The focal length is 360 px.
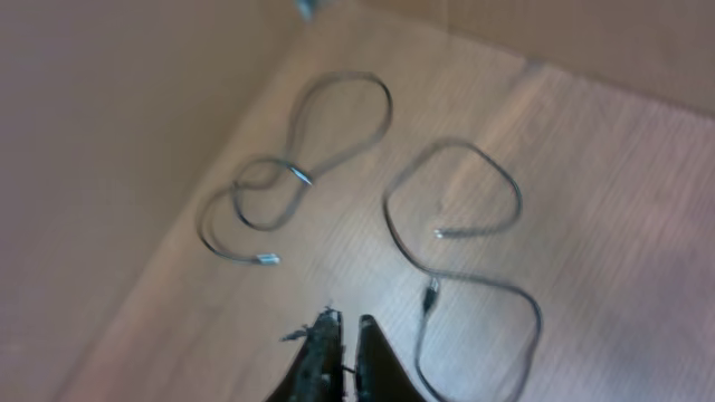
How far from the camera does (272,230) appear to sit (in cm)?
56.3

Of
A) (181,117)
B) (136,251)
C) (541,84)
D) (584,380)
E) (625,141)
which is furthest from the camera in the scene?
(136,251)

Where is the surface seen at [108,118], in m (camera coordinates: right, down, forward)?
(-0.314, -0.102, 0.459)

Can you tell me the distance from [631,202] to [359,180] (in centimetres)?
35.0

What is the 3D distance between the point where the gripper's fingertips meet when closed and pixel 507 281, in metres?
0.414

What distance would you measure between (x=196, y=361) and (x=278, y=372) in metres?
0.138

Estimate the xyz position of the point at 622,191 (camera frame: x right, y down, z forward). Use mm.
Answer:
(332, -9, 444)

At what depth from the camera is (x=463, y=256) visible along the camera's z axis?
1.562ft

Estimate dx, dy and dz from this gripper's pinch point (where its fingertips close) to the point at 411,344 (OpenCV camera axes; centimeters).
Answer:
(7.4, 15.3, 37.1)

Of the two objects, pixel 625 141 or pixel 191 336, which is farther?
pixel 191 336

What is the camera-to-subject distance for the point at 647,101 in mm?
462

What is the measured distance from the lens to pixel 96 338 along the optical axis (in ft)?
1.963

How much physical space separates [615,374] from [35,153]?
703 millimetres

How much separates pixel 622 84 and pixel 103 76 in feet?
2.145

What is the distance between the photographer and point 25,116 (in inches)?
15.30

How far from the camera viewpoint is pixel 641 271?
417 mm

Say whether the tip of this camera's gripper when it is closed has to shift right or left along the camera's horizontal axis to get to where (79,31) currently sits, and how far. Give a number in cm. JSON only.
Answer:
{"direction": "left", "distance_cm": 30.2}

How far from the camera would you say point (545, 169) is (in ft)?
1.560

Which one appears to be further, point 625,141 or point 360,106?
point 360,106

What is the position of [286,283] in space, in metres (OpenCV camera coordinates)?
(-0.100, 0.124, 0.534)

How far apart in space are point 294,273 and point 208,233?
0.557 feet

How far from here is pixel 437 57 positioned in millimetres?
561

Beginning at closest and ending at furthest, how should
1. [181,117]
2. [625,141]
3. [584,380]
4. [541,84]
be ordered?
[584,380], [625,141], [541,84], [181,117]

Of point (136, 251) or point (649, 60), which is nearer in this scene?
point (649, 60)

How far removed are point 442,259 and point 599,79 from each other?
0.321 metres

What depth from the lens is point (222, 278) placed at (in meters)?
0.565

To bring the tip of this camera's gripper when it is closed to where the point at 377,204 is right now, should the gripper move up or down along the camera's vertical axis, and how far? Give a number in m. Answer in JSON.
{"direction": "up", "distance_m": 0.026}
